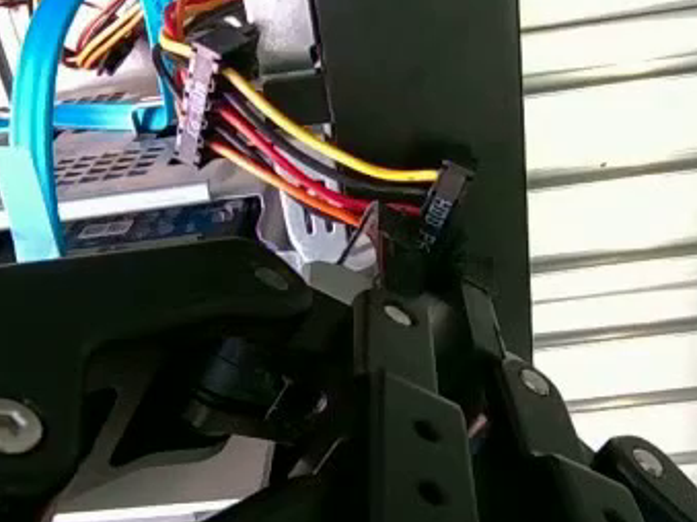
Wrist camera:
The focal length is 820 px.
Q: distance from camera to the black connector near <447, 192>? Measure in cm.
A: It's 15.3 cm away.
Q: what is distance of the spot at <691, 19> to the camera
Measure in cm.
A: Around 32.4 cm.
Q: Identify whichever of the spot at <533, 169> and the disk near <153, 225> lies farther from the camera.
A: The spot at <533, 169> is more distant.
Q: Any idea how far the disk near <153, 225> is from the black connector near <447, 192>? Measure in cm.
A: They're about 7.9 cm apart.
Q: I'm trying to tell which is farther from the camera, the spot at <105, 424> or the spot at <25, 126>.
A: The farther one is the spot at <25, 126>.
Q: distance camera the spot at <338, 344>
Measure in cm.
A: The camera is 12.0 cm from the spot at <338, 344>.
